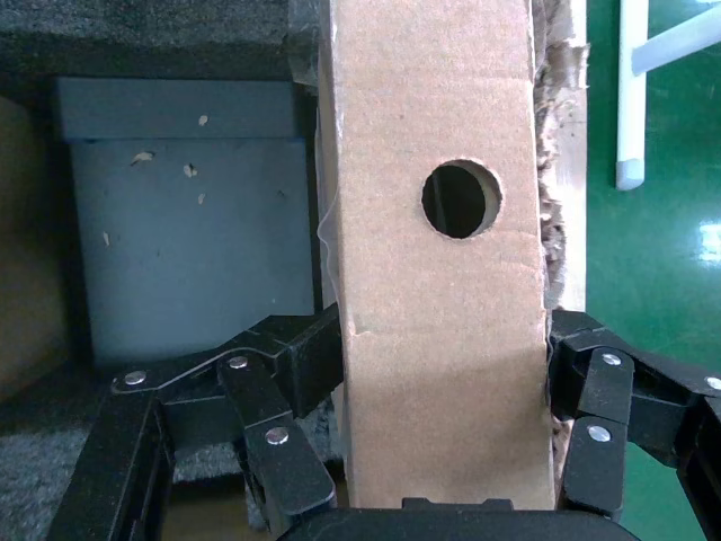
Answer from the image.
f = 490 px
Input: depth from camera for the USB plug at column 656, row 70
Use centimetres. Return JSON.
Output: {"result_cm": null}
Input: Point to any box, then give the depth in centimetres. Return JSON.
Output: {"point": [437, 281], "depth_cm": 12.0}
